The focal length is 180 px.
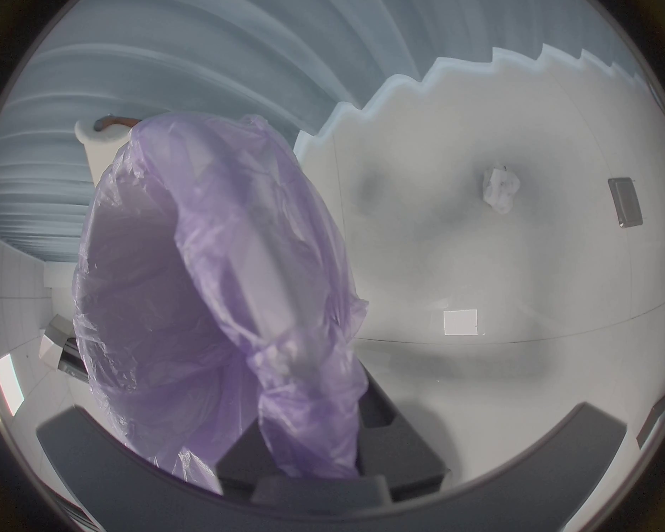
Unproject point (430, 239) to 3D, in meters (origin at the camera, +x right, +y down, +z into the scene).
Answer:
(0.240, -0.065, 0.411)

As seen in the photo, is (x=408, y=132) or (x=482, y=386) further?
(x=408, y=132)

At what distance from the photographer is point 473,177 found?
341mm

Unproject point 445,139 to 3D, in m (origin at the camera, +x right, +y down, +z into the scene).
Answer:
(0.296, -0.330, 0.372)

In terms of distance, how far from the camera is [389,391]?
1.502 ft

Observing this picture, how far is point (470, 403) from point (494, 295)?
10.94 inches

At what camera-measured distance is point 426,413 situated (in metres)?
0.386

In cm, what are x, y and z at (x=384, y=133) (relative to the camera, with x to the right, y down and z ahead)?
(16.1, -40.5, 47.6)

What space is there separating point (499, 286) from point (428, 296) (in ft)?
0.545

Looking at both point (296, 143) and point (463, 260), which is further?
point (296, 143)

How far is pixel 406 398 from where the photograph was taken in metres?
0.426

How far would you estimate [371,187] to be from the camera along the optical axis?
19.70 inches

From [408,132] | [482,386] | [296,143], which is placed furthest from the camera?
[296,143]

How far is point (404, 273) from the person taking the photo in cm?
45.0

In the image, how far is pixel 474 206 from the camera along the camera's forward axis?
13.59 inches

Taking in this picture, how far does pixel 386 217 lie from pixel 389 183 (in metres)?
0.099

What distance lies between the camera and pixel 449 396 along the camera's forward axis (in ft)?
1.164

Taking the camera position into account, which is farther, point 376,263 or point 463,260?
point 376,263

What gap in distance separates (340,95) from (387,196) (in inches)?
14.79

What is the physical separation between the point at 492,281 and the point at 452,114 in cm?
44.3

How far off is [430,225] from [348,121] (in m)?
0.484

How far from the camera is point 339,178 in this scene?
57.2cm

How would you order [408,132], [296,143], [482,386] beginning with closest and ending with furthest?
[482,386] → [408,132] → [296,143]
